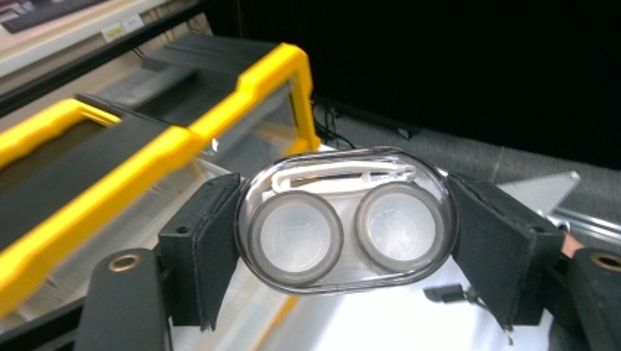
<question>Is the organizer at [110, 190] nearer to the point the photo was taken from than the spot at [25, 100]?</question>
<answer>Yes</answer>
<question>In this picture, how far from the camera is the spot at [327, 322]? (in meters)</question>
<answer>Around 0.413 meters</answer>
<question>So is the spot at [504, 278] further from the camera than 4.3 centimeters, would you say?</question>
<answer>Yes</answer>
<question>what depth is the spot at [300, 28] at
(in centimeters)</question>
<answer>Around 135.6 centimeters</answer>
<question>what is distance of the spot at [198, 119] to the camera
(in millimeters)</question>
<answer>Around 223 millimeters</answer>
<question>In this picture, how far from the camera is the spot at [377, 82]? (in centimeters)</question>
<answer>Around 137.2 centimeters</answer>
